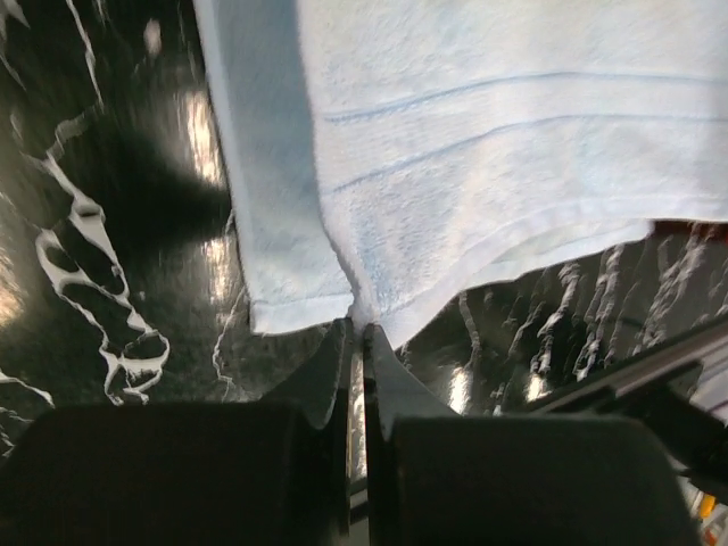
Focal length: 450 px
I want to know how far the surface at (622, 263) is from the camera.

360 mm

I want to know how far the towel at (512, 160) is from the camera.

237 mm

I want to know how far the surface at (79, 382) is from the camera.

179 mm

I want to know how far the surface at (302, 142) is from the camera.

187 mm

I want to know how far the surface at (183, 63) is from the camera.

156 mm

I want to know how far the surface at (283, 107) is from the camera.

178 mm

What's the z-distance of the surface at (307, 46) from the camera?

172 mm

